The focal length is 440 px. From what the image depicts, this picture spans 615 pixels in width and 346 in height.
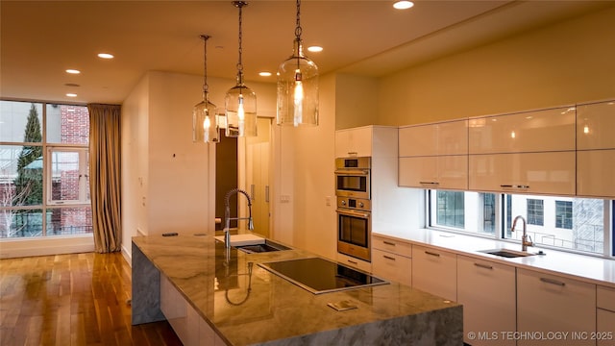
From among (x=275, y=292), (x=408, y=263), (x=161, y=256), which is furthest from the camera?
(x=408, y=263)

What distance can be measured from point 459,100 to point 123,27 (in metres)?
3.25

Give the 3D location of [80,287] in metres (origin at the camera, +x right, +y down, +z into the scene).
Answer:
(-2.94, 1.48, 5.65)

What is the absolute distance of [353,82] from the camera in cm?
537

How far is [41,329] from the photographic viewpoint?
4.17 meters

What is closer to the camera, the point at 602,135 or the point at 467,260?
the point at 602,135

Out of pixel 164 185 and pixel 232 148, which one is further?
pixel 232 148

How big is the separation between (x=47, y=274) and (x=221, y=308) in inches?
221

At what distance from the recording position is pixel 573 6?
10.4ft

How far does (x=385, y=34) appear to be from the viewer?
387 cm

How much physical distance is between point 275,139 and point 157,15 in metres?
2.78

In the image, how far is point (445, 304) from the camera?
2.08 m

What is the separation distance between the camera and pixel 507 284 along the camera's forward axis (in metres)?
3.21

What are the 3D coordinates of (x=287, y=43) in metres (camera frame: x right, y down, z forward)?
(-0.19, -1.24, 4.18)

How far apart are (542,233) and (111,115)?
732 centimetres

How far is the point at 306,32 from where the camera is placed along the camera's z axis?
3809 millimetres

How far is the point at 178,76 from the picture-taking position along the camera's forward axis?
5.48 metres

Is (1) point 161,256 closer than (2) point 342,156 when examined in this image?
Yes

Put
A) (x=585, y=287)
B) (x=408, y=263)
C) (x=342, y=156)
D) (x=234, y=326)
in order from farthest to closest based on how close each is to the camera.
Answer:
1. (x=342, y=156)
2. (x=408, y=263)
3. (x=585, y=287)
4. (x=234, y=326)

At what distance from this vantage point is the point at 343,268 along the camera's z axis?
2807mm

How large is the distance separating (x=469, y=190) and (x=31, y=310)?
15.4 ft

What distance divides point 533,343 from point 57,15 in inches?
171

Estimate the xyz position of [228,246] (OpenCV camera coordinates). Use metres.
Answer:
(-0.64, 0.59, 3.52)
